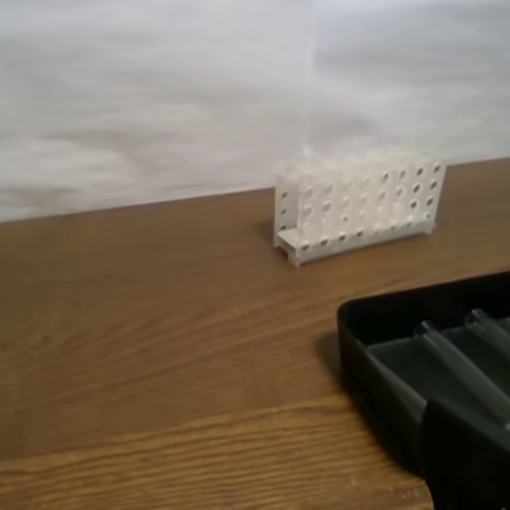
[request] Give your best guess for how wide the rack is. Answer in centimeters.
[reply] 9.8
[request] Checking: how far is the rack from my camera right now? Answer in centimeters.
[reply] 48.0
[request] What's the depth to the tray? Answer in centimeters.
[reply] 35.4
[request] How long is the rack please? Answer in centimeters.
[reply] 18.8
